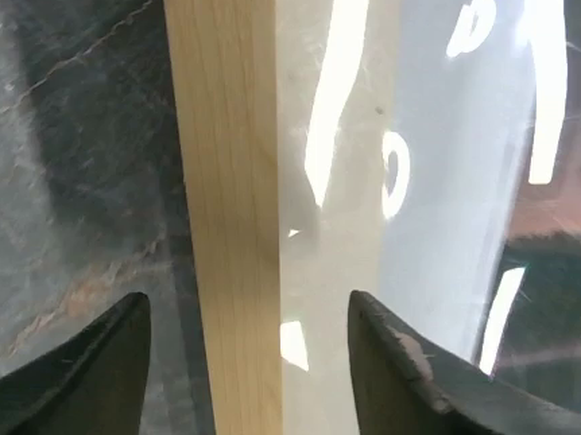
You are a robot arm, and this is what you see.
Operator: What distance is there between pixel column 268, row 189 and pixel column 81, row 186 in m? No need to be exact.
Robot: about 0.05 metres
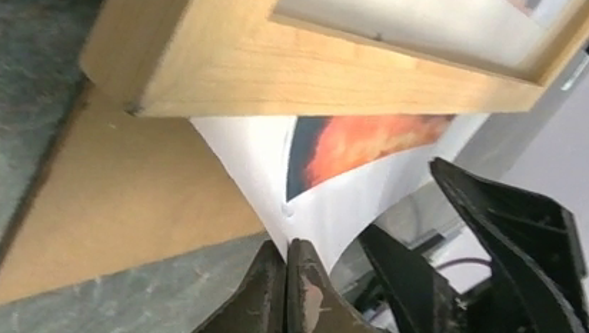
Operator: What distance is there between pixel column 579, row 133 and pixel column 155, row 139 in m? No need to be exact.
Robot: about 0.80 metres
